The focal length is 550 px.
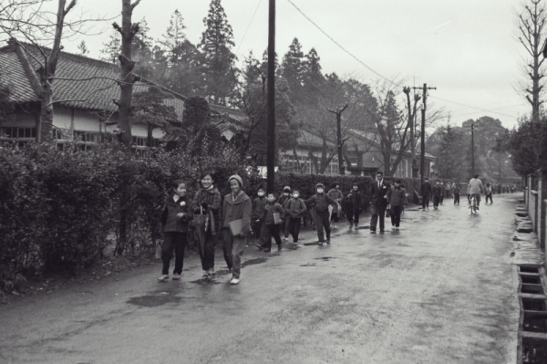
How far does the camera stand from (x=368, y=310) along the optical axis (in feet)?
22.6

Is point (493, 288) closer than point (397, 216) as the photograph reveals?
Yes

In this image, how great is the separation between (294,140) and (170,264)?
2622 cm

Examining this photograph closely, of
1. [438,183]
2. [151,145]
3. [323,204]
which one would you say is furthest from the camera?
[438,183]

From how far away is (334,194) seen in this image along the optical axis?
62.3ft

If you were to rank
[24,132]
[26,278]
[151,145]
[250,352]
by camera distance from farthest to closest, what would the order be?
[151,145] > [24,132] > [26,278] > [250,352]

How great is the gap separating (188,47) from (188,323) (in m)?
55.7

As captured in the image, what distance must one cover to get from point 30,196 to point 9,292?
4.42ft

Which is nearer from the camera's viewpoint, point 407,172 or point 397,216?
point 397,216

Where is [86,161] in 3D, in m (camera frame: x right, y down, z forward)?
(-3.08, -0.33, 9.05)

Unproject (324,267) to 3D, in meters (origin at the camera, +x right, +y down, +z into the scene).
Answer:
(0.96, 1.62, 10.43)

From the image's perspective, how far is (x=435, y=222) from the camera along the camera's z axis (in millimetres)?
22094

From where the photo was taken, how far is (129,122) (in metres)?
14.1

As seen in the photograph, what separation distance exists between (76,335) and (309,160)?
41.0 meters

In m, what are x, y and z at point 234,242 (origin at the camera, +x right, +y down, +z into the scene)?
(-0.63, 0.97, 8.89)

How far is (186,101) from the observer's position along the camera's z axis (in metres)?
24.7

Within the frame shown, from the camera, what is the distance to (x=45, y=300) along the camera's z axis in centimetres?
751

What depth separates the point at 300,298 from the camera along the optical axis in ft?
24.7

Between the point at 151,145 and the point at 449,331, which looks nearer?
the point at 449,331

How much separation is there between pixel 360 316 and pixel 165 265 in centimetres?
373

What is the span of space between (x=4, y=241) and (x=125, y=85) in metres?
7.11

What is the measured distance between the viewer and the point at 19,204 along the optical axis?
757cm

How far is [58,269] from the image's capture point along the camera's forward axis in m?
8.91
